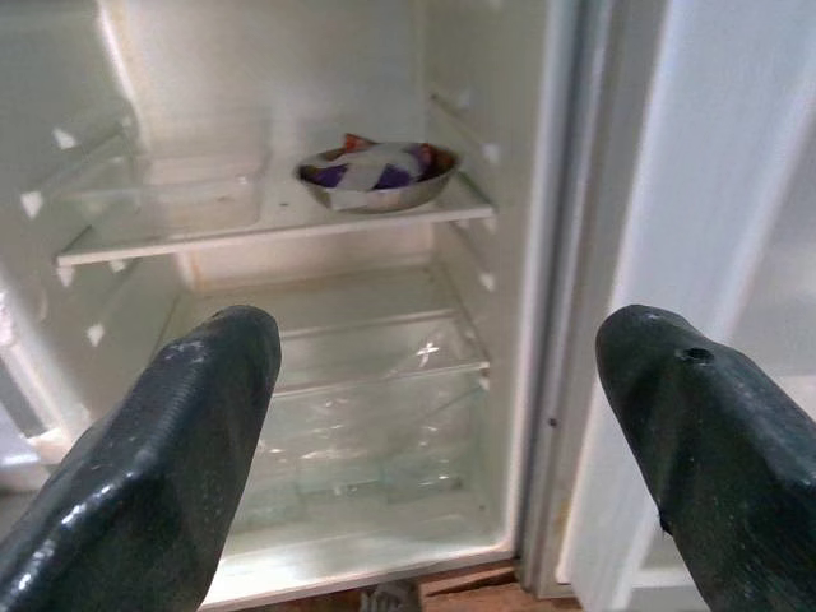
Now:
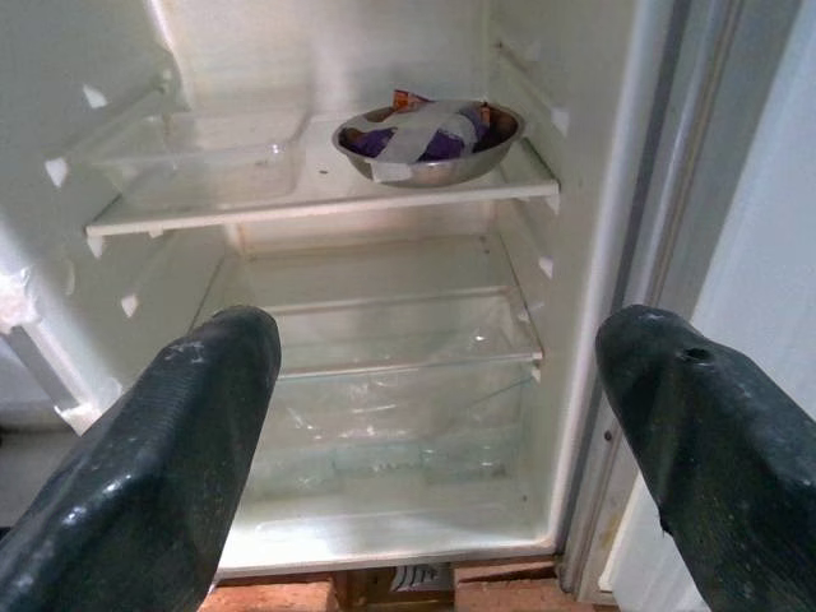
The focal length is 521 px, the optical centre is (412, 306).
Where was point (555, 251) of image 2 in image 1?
[494, 266]
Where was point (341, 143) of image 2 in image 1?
[301, 177]
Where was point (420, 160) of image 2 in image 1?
[373, 188]
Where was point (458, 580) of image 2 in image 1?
[424, 595]
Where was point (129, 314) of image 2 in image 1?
[95, 342]
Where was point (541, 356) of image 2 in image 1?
[488, 365]
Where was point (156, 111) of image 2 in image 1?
[121, 152]
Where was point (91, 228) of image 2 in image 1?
[61, 258]
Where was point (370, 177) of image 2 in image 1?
[328, 206]
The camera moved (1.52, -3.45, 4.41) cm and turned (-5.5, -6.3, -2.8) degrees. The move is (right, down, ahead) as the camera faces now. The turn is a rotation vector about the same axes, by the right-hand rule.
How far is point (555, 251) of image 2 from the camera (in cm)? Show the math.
Match in image 1: (494, 266)
Lens distortion: small
With the camera's turn undone = (494, 266) rotated by (5.5, 6.3, 2.8) degrees = (559, 219)
Disparity in y = 219 - 251 = -32 px
Pixels from centre = 219 - 306 = -87 px
Depth = (focal length · move down - pixels from centre · move ahead) / disparity = (521 · (-3.45) - (-87) · 4.41) / (-32) = (-1797.45 - (-383.67)) / (-32) = -1413.78 / (-32) = 44.2 cm
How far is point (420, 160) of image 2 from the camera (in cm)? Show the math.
Match in image 1: (373, 188)
Lens distortion: small
With the camera's turn undone = (373, 188) rotated by (5.5, 6.3, 2.8) degrees = (437, 134)
Disparity in y = 134 - 160 = -26 px
Pixels from centre = 134 - 306 = -172 px
Depth = (focal length · move down - pixels from centre · move ahead) / disparity = (521 · (-3.45) - (-172) · 4.41) / (-26) = (-1797.45 - (-758.52)) / (-26) = -1038.93 / (-26) = 40.0 cm
